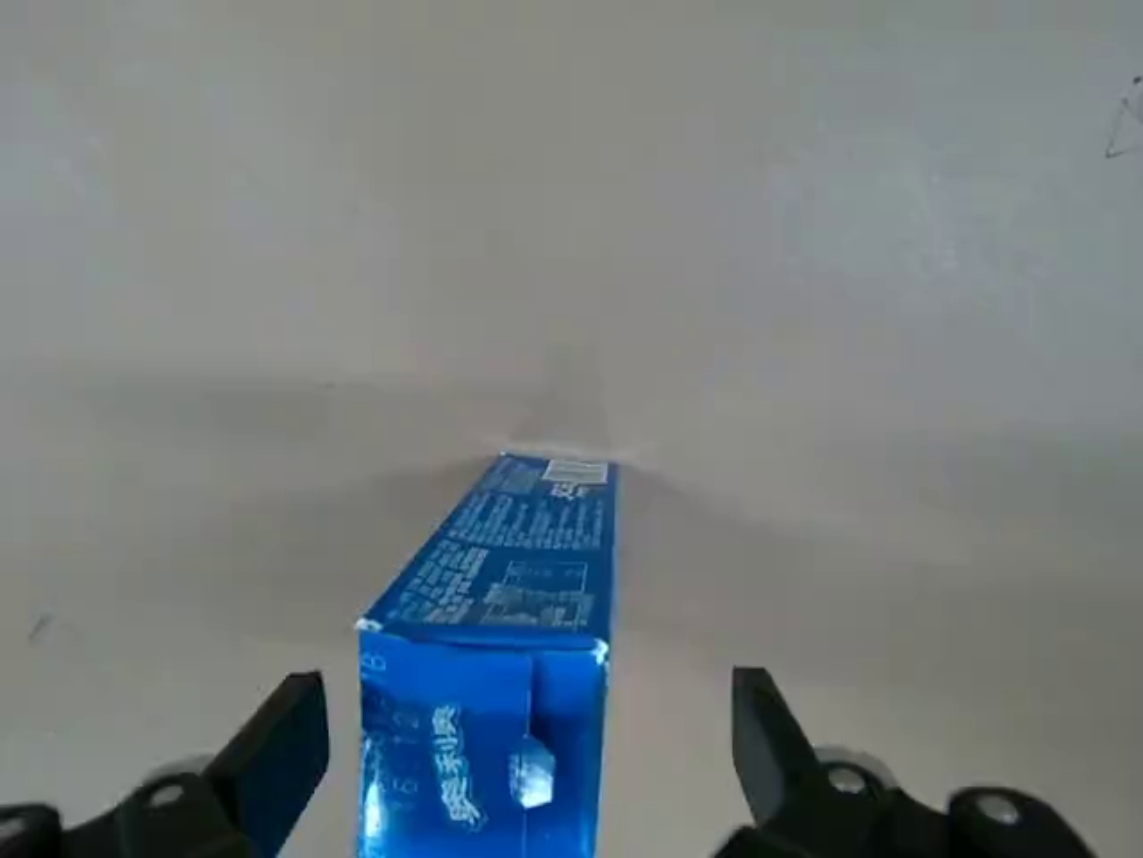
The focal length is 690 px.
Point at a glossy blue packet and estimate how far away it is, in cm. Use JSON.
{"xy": [483, 731], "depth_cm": 14.2}
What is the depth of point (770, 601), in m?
0.319
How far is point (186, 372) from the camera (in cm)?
30.9
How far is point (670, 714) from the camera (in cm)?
33.1
